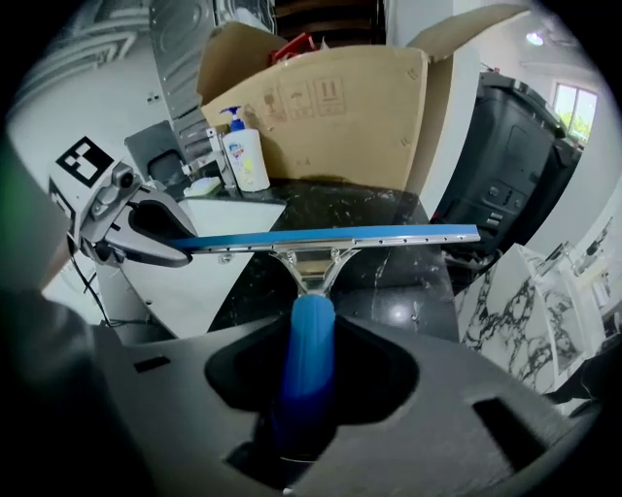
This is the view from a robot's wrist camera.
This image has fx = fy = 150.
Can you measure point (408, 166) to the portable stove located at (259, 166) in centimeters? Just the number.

not in the image

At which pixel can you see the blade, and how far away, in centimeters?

(339, 238), 12.8 cm

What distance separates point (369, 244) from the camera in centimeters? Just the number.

12.5

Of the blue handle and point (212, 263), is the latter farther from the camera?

yes

